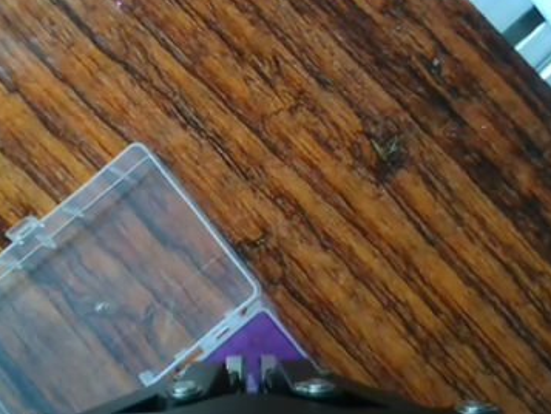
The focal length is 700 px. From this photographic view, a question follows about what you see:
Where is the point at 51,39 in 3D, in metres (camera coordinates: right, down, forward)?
(-0.104, -0.078, 0.321)

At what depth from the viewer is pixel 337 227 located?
32.7 centimetres

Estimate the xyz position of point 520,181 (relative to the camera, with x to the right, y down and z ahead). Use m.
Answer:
(0.114, -0.012, 0.327)

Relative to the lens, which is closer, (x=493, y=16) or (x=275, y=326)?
(x=275, y=326)

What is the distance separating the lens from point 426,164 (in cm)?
32.6

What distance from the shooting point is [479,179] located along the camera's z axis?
327mm

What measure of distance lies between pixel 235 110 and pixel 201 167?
3.1cm

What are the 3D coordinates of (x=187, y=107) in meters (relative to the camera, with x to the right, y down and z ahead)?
(-0.041, -0.047, 0.324)

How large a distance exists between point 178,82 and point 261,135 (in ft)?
0.15

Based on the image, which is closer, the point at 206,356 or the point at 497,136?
the point at 206,356

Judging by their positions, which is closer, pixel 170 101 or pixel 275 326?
pixel 275 326

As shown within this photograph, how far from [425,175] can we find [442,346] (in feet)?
0.26

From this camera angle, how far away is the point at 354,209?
326 mm

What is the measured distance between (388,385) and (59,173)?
0.18 metres

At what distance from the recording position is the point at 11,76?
321mm

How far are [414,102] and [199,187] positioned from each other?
10.8 centimetres

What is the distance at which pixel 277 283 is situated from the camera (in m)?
0.33

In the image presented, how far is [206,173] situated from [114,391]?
10.9 cm

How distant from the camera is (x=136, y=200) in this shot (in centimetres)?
32.3

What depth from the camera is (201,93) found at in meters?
0.32

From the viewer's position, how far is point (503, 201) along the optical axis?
32.7cm
